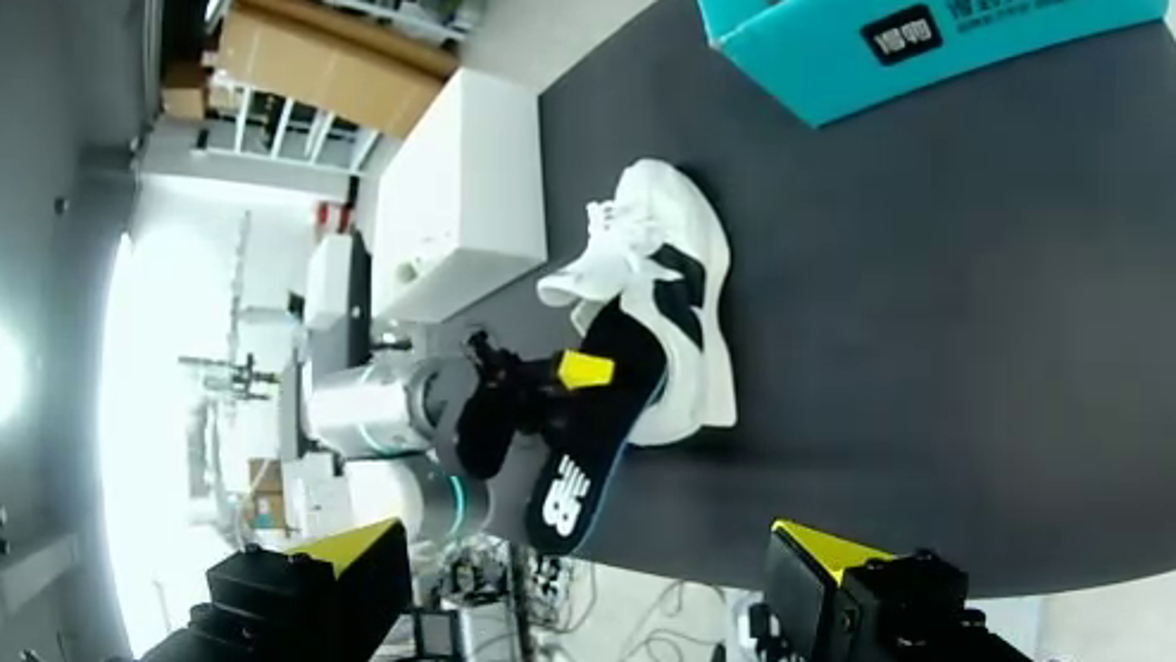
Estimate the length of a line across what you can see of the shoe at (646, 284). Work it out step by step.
True size: about 25.4 cm
Endpoints: (595, 202), (733, 422)
Size in pixels = sqrt((733 - 595)^2 + (422 - 202)^2) = 260 px
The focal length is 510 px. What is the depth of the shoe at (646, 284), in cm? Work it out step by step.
Depth = focal length * true size / size in pixels = 510 * 25.4 / 260 = 49.8 cm
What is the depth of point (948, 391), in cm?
30.7
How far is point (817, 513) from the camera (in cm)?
38.3
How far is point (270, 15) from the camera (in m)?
2.220
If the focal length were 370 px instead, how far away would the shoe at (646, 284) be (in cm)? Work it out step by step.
Depth = focal length * true size / size in pixels = 370 * 25.4 / 260 = 36.1 cm
